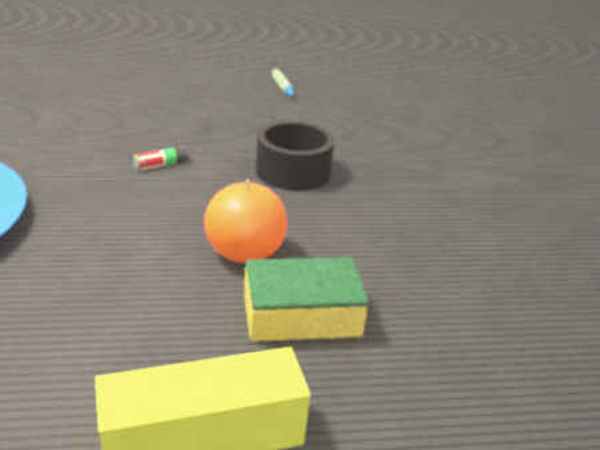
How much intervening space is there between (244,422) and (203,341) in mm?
124

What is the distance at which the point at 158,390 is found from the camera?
420mm

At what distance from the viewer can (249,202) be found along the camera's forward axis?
59.3 cm

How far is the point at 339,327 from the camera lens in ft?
1.79

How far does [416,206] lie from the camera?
2.467 ft

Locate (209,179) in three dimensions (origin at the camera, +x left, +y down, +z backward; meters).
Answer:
(0.108, -0.054, -0.765)

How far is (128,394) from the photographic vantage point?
0.41 m

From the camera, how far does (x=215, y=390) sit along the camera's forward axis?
1.393 feet

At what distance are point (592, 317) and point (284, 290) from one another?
29.7 cm

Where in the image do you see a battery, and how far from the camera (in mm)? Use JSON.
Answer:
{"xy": [160, 157], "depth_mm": 770}

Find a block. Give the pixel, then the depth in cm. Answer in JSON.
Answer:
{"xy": [199, 413], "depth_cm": 40.8}

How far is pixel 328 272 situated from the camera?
564 millimetres

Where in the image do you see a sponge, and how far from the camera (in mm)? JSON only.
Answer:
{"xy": [304, 298], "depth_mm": 530}

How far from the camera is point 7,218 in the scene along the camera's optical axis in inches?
24.85

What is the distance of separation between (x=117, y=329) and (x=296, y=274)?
0.522ft

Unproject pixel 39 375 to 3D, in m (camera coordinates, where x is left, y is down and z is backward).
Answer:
(0.201, 0.116, -0.490)
